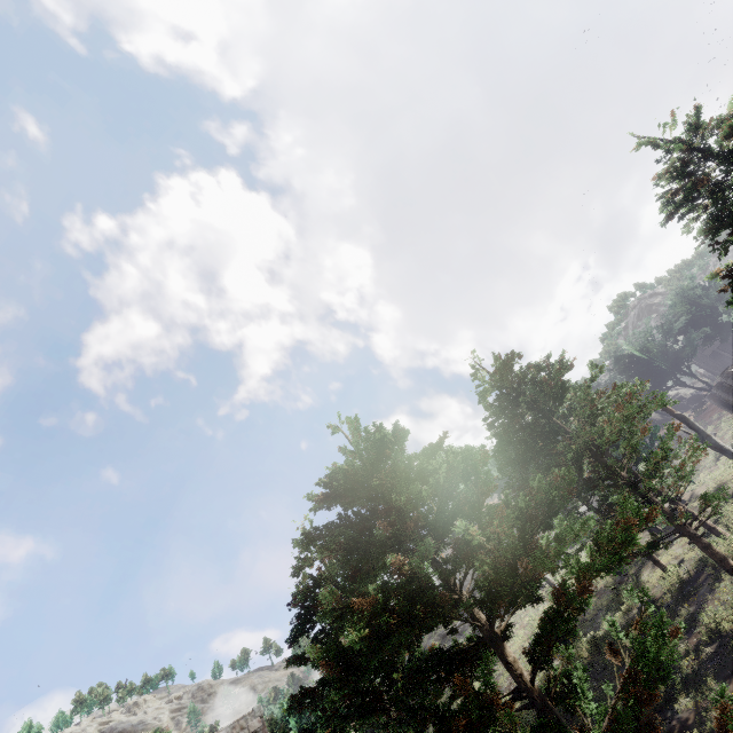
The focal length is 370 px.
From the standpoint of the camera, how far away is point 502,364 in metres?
16.4

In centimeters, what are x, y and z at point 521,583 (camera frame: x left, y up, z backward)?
(-223, -312, -526)

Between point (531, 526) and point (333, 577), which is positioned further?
point (333, 577)

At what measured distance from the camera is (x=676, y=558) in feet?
59.4

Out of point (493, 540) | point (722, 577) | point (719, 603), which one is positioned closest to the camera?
point (493, 540)

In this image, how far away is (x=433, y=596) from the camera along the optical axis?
5461mm

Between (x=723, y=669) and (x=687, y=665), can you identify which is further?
(x=687, y=665)

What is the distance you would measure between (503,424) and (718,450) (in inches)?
564

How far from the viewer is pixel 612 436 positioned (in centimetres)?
1349

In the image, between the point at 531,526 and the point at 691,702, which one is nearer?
the point at 531,526

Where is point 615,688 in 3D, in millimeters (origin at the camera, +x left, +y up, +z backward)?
(-8762, -11340, -12891)

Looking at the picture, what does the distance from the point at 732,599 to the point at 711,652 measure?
99.6 inches

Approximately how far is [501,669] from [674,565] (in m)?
14.1

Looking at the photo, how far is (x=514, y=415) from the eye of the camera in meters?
16.0

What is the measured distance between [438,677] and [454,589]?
1718 millimetres

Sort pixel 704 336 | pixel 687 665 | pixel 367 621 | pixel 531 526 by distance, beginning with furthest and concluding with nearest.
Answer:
pixel 704 336
pixel 687 665
pixel 531 526
pixel 367 621

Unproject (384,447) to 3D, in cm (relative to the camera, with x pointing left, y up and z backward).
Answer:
(-37, -168, -764)

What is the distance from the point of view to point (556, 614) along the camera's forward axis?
5.21 m

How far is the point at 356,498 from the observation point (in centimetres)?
793

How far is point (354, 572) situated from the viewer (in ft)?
22.2

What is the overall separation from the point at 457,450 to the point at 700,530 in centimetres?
2042

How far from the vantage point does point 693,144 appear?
11.4m

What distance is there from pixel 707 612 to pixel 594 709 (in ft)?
38.3
